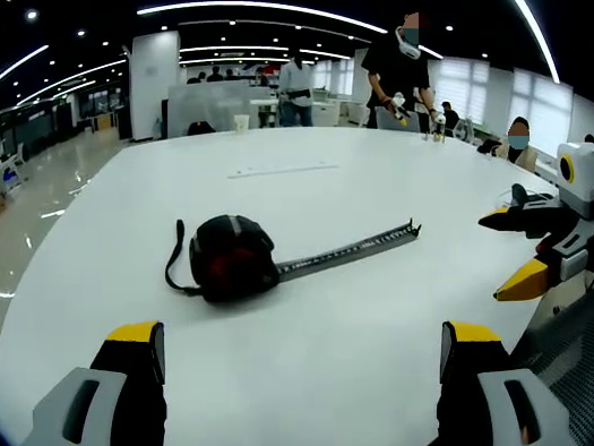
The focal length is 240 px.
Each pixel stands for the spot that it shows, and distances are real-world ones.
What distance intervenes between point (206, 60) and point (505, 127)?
7331mm

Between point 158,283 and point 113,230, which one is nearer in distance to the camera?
point 158,283

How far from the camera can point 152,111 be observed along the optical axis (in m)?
3.93

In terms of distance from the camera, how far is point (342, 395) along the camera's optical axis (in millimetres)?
164

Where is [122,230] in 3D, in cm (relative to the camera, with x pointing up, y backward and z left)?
(-1.6, -34.9, 31.6)

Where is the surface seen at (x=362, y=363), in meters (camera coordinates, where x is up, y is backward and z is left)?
(-0.133, -0.190, -0.059)

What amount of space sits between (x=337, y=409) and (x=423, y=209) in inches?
16.79

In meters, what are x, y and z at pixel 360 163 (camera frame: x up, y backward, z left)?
(0.181, -0.695, -0.192)

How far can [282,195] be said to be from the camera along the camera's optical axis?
48.3 centimetres

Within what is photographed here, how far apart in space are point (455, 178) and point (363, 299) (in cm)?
65.8

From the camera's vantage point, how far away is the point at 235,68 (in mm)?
5039

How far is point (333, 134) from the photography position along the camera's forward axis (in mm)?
1082

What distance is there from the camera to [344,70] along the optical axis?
5295 millimetres

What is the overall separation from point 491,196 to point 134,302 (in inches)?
35.24

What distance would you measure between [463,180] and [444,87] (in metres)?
6.09

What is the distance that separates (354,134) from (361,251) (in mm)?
987

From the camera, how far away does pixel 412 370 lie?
17.7 centimetres

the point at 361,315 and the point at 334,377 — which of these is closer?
the point at 334,377

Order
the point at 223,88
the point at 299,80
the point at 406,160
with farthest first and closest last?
1. the point at 299,80
2. the point at 223,88
3. the point at 406,160

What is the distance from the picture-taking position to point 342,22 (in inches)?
151.19

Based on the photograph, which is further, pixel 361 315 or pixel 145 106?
pixel 145 106

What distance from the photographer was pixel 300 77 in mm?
2576

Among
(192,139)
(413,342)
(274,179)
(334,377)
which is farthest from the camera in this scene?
(192,139)
